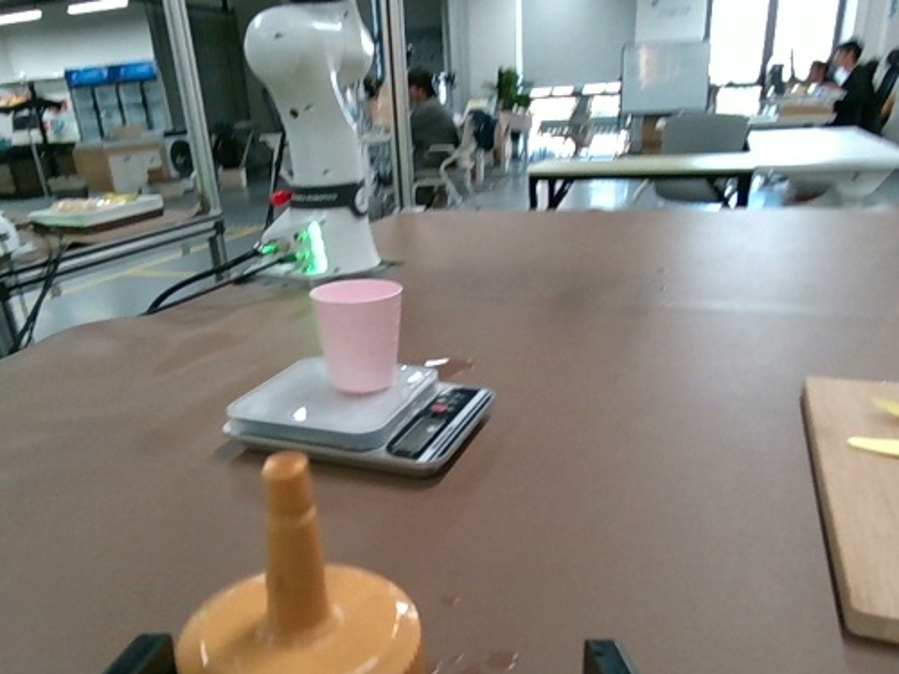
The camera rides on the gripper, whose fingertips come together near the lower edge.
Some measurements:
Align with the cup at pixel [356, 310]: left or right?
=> left
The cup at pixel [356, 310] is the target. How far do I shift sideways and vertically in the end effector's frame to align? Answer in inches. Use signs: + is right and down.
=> [-1.7, -3.3]
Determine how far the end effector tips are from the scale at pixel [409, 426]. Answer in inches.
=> 15.7
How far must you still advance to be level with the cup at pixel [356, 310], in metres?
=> 0.398
